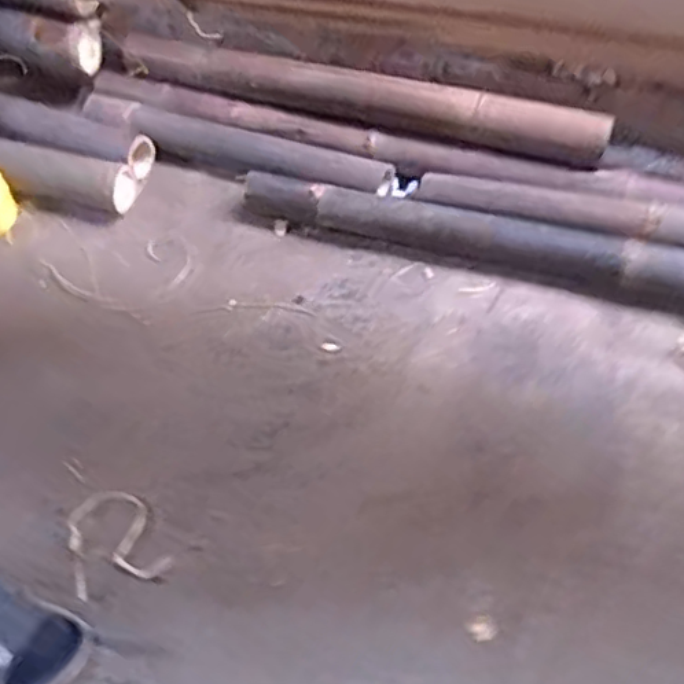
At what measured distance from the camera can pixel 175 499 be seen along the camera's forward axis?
1.033 m

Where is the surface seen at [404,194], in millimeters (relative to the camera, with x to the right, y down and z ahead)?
(104, -246, 1321)

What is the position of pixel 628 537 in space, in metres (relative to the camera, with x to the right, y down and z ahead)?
(0.351, 0.240, 0.962)

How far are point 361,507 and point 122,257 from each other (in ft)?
1.967

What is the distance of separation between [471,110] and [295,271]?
0.381 metres

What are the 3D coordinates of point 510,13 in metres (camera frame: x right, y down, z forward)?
(0.152, -0.297, 0.719)

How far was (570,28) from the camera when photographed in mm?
709

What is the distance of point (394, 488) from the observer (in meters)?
1.013

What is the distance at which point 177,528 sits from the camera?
1009mm

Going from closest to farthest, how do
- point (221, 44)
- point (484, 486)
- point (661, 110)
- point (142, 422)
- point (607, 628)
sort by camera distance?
point (607, 628), point (484, 486), point (142, 422), point (661, 110), point (221, 44)

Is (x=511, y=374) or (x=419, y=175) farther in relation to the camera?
(x=419, y=175)

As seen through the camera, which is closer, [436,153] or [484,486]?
[484,486]

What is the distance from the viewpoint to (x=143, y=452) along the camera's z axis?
1080 mm

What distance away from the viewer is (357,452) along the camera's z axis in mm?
1052

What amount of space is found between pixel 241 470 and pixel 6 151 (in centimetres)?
72.2

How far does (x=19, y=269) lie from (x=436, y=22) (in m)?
0.837

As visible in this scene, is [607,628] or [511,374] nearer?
[607,628]

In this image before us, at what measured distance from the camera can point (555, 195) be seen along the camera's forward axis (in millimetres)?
1211

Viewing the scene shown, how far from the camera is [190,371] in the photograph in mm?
1150

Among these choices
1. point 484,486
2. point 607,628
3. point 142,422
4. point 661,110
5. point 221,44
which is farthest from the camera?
point 221,44

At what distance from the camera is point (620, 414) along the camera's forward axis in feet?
3.526

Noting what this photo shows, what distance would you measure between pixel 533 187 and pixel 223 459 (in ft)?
2.062

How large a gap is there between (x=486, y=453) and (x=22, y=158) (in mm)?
915
